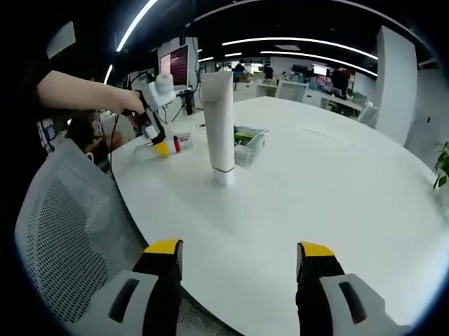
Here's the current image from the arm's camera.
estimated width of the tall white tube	4.2 cm
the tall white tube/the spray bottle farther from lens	The spray bottle
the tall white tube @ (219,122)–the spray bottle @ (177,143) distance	21.2 cm
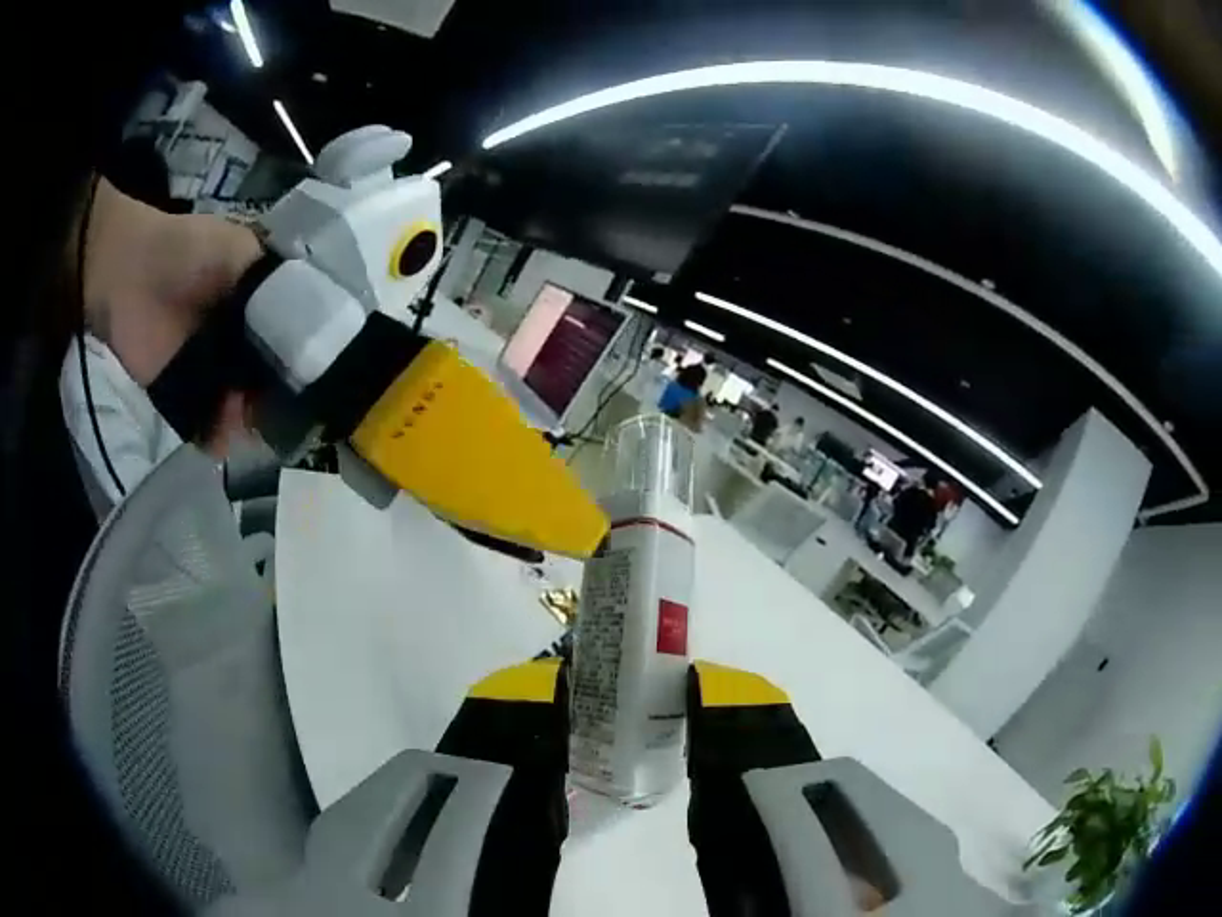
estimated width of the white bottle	3.3 cm
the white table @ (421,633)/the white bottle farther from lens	The white table
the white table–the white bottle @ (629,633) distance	33.6 cm
